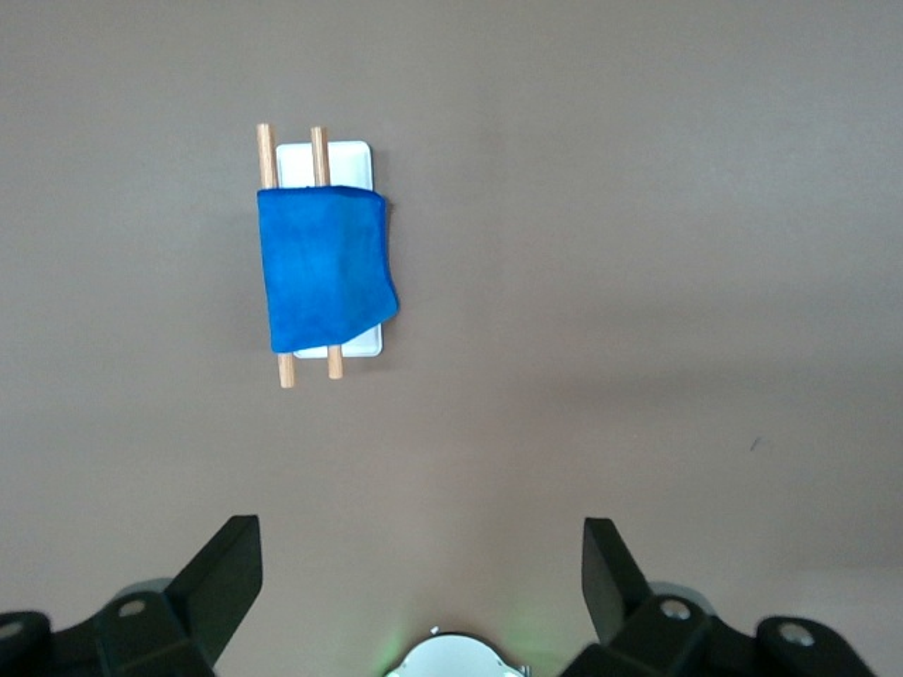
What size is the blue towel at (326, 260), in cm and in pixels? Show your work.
Physical size ≈ 15.0 cm
Edges: (319, 188), (336, 345)
Size in pixels = √((336 - 319)² + (345 - 188)²) = 158 px
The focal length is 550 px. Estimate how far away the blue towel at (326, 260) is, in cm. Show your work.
Distance from the camera = focal length · physical size / size in pixels = 550 · 15.0 / 158 = 52.2 cm
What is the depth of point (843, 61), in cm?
57.9
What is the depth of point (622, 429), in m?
0.662
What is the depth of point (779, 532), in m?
0.682
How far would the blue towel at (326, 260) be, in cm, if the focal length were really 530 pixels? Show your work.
Distance from the camera = focal length · physical size / size in pixels = 530 · 15.0 / 158 = 50.3 cm
